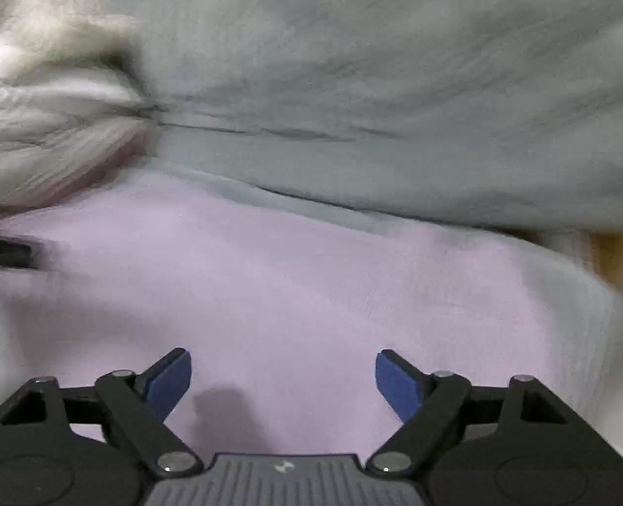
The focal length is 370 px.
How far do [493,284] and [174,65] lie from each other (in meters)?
0.486

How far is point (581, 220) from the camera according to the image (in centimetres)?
21.4

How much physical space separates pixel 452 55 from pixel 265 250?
0.221 m

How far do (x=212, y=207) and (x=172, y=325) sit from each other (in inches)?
6.96

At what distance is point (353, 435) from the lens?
166mm

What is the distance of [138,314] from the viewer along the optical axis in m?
0.261

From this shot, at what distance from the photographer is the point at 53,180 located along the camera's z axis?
425mm

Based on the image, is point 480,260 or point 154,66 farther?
point 154,66

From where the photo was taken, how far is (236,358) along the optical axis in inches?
8.58

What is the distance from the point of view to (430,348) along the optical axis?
7.75 inches

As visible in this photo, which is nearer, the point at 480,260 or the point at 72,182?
the point at 480,260

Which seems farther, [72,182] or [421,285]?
[72,182]

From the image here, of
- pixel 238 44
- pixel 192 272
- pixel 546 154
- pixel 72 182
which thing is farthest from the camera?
pixel 72 182

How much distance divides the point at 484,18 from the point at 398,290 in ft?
0.690

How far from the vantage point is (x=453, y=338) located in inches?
7.79

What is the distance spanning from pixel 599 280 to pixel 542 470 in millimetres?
228

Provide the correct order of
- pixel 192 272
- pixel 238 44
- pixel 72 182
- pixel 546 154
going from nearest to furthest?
pixel 546 154 → pixel 192 272 → pixel 238 44 → pixel 72 182

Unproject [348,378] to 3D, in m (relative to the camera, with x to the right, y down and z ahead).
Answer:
(0.021, 0.069, 0.195)

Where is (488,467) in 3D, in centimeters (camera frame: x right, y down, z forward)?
(3.2, 3.7, 5.0)

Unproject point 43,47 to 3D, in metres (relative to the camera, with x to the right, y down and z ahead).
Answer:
(-0.415, -0.336, 0.394)

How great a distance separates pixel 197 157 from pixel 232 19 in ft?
0.650

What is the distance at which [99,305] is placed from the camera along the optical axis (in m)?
0.275

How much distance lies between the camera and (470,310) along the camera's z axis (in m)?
0.211
